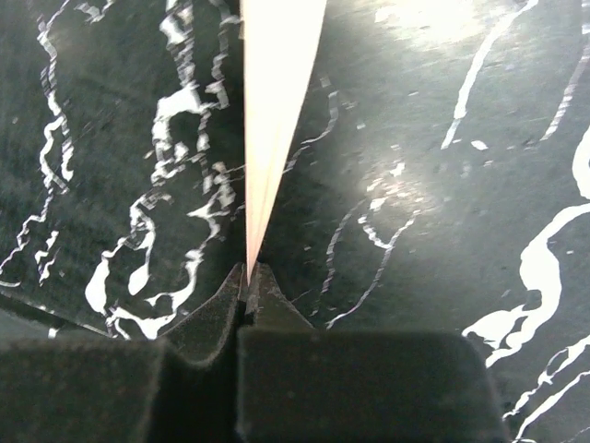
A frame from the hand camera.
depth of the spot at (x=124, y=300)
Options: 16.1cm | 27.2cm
16.1cm

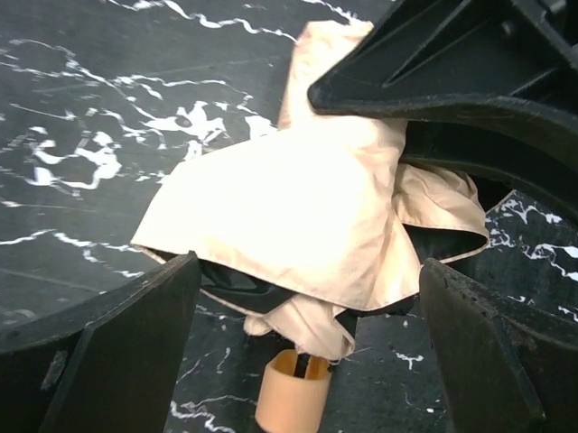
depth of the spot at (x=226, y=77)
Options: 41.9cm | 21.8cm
21.8cm

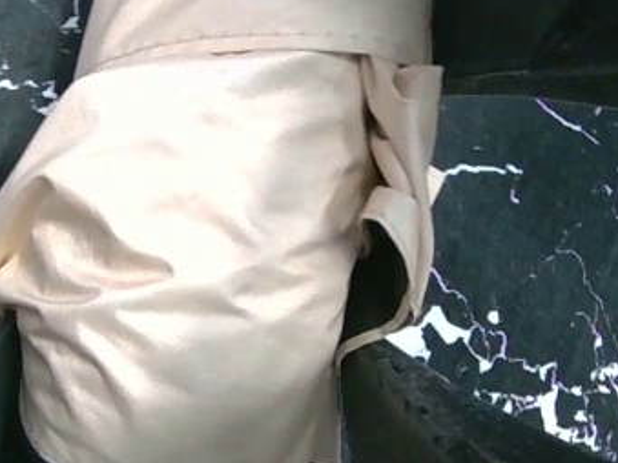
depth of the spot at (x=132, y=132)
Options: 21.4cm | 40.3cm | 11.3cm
11.3cm

